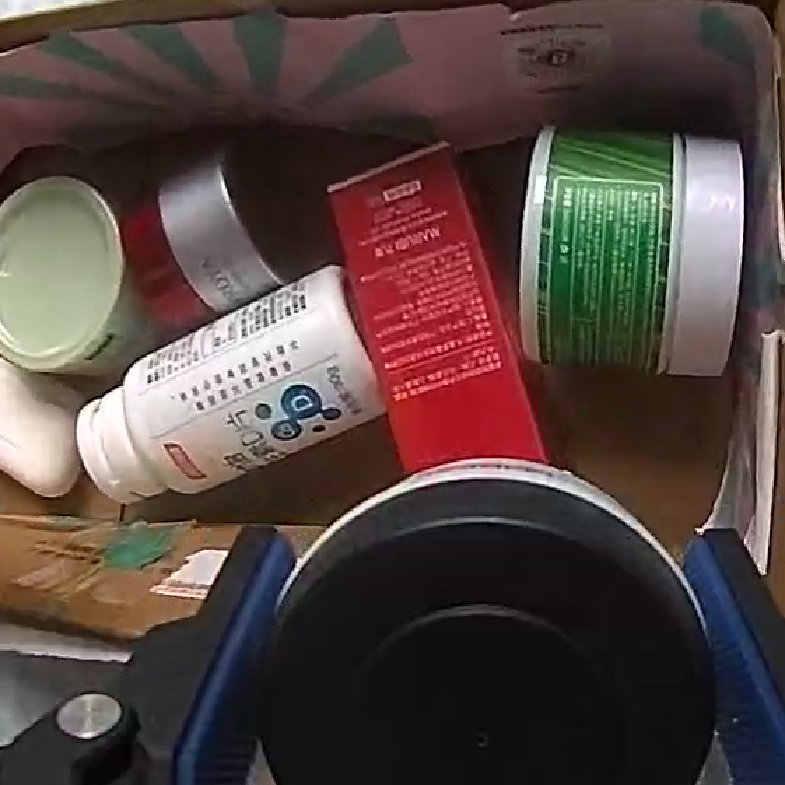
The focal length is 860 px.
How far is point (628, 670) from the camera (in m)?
0.084
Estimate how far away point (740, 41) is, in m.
0.205
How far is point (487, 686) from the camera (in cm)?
8.4
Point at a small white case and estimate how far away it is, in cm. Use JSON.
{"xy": [27, 426], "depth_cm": 29.3}
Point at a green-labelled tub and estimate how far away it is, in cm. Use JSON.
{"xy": [628, 248], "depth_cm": 21.2}
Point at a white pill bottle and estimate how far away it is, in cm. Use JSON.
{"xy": [231, 403], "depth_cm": 25.2}
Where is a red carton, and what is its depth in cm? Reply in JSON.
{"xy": [440, 312], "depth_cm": 24.8}
